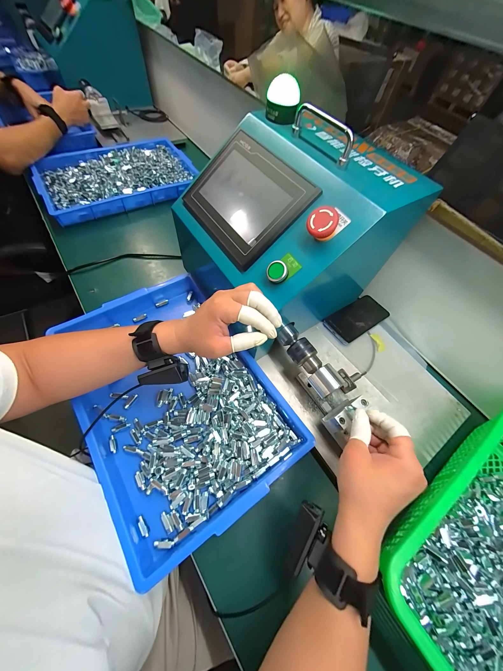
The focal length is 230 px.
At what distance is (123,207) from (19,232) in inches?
16.15

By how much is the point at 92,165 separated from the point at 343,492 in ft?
3.376

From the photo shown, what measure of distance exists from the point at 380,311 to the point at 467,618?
1.551 ft

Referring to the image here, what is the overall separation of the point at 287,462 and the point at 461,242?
1.504 ft

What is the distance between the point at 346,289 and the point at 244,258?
294mm

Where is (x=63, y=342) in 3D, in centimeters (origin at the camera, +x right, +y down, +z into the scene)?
(-26.5, 1.0, 32.7)

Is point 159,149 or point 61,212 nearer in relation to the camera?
point 61,212

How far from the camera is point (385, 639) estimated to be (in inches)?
12.26

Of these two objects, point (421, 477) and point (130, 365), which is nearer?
point (421, 477)

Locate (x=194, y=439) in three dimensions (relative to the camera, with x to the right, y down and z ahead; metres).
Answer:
(-0.094, 0.172, 0.385)

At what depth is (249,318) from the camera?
283mm

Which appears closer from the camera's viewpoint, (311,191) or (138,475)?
(311,191)

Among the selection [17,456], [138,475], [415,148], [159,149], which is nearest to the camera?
[17,456]

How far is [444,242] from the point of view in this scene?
39.9cm

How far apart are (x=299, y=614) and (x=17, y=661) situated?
0.239 m

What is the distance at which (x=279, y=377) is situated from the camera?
44.1 centimetres

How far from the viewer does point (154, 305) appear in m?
0.508

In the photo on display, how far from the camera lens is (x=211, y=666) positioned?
413mm

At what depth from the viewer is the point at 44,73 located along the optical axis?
974 millimetres

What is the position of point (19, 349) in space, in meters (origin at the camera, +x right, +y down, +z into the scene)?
(-0.312, 0.019, 0.312)

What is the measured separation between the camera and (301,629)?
236mm

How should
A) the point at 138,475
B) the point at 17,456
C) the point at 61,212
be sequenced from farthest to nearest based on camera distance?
1. the point at 61,212
2. the point at 138,475
3. the point at 17,456

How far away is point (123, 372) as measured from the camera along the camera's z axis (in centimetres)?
34.2
